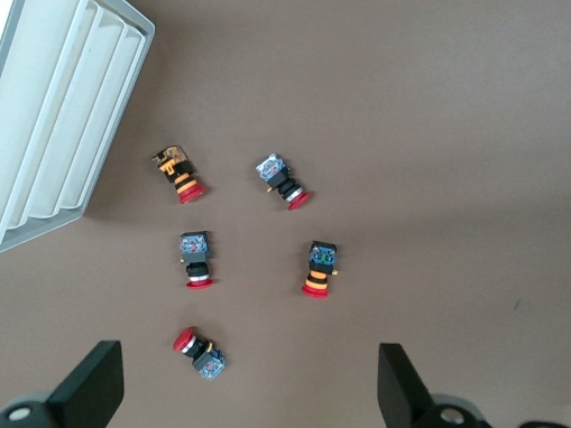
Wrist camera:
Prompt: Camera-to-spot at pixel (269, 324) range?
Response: ~655 mm.

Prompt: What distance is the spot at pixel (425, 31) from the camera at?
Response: ~578 mm.

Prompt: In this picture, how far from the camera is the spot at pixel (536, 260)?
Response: ~641 mm.

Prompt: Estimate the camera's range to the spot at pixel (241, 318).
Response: ~653 mm.

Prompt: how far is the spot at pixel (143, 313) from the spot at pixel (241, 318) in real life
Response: ~148 mm.

